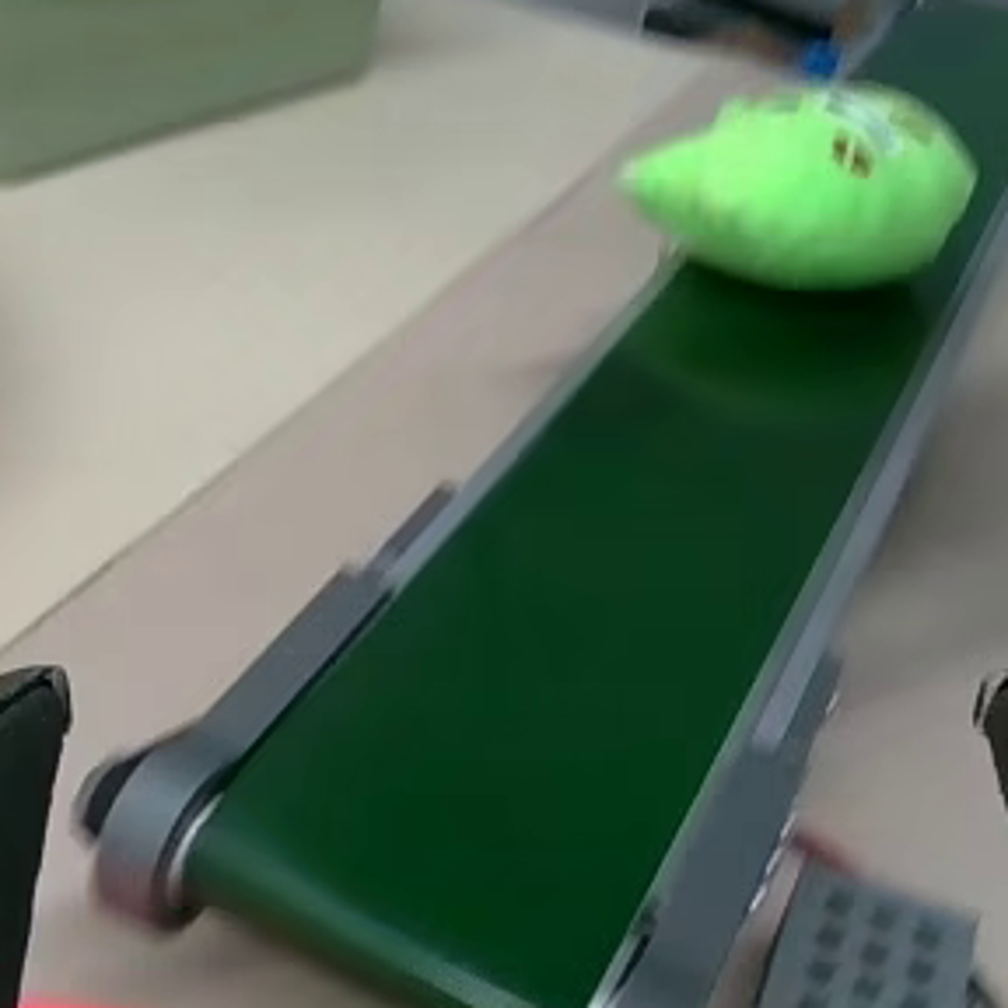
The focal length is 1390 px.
**Need the closer of the conveyor belt and the toy to the camera.**
conveyor belt

**Work out how long the toy is. Report lengths in cm. Round it. Digits only.**
11

**How far is the toy to the conveyor belt in cm? Round it. Digits only.**
18

